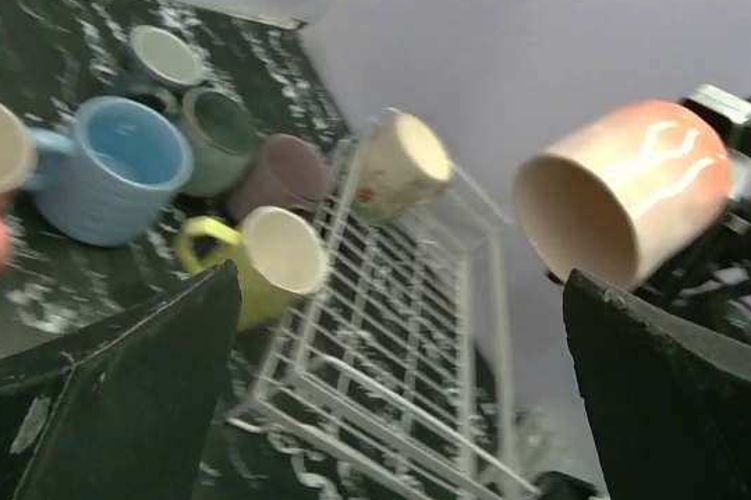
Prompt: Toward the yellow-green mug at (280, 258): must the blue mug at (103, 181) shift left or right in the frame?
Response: right

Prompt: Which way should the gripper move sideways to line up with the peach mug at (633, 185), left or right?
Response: right

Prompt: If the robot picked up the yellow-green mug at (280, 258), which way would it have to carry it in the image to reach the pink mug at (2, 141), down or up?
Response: up

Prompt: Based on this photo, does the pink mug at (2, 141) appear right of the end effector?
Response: no

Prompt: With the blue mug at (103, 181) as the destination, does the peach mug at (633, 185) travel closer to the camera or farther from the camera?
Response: farther

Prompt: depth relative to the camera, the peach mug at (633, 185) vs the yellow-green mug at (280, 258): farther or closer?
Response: closer

